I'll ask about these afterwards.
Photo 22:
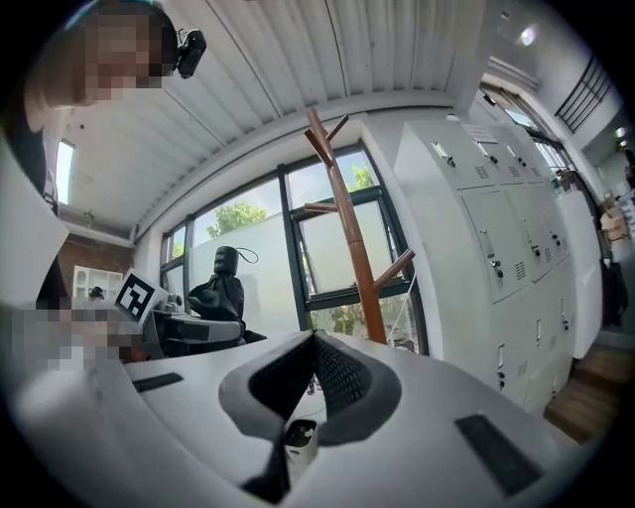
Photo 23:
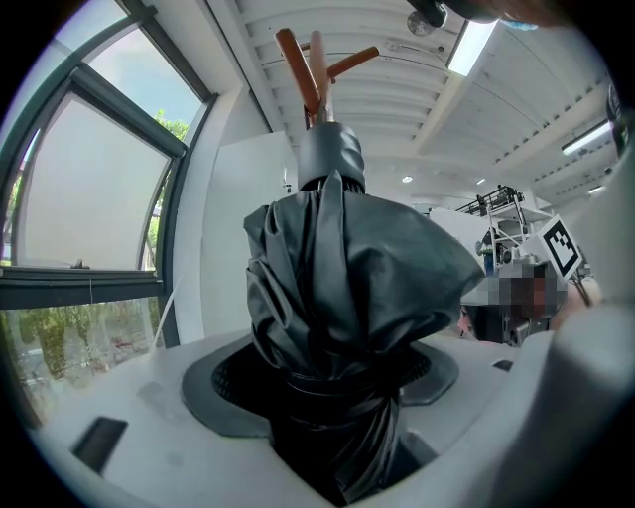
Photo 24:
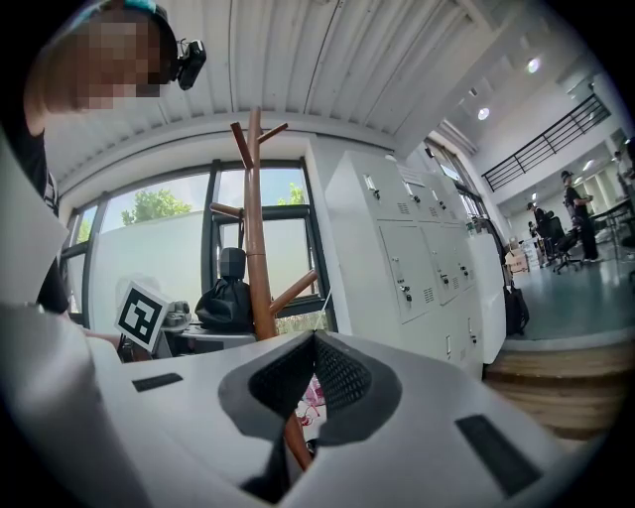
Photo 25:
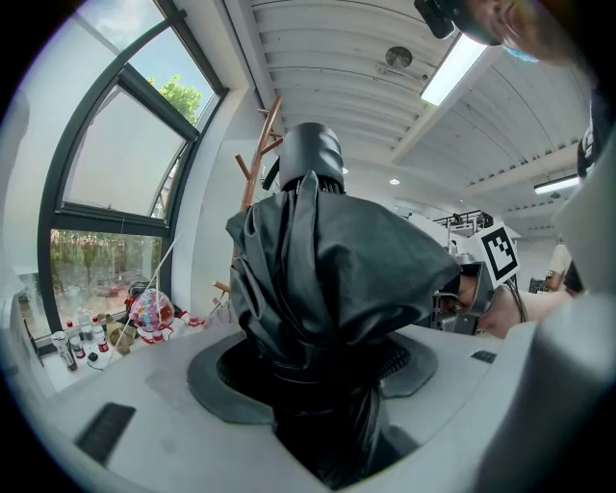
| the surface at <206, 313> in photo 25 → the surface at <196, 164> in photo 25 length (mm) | 1202 |
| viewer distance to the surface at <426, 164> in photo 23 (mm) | 1883 |
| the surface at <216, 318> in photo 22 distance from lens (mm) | 180 |
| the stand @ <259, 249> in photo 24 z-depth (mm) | 238 |
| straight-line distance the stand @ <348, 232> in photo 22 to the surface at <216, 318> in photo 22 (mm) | 262 |
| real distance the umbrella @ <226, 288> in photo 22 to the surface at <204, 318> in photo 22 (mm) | 56 |
